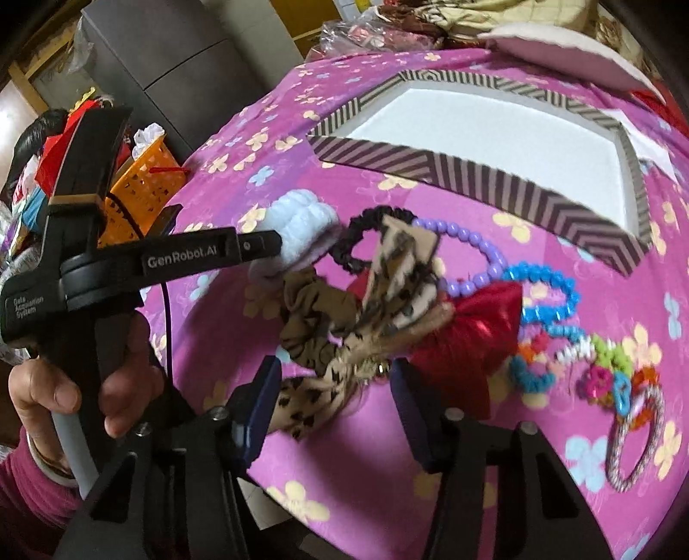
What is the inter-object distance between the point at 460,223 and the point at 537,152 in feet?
0.45

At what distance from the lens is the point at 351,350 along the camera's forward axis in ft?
0.43

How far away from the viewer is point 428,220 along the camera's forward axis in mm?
167

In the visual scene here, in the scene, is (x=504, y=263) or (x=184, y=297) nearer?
(x=504, y=263)

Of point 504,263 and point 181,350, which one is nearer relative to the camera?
point 504,263

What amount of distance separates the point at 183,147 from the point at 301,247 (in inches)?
48.60

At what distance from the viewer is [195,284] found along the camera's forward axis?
0.25 metres

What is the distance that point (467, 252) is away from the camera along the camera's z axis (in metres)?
0.16

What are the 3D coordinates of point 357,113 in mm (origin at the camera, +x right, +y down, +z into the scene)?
(31, -228, 275)

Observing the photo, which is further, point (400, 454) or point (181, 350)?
point (181, 350)

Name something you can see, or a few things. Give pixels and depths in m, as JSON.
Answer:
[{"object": "leopard-print scrunchie", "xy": [318, 327], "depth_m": 0.148}]

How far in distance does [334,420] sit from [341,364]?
0.04 metres

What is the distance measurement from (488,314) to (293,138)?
0.36 metres

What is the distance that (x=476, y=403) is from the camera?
0.10m

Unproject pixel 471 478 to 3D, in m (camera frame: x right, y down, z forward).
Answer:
(0.034, 0.045, 0.046)

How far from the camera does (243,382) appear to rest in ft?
0.58

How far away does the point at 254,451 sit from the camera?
2.71 inches

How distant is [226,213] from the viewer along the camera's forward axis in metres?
0.30
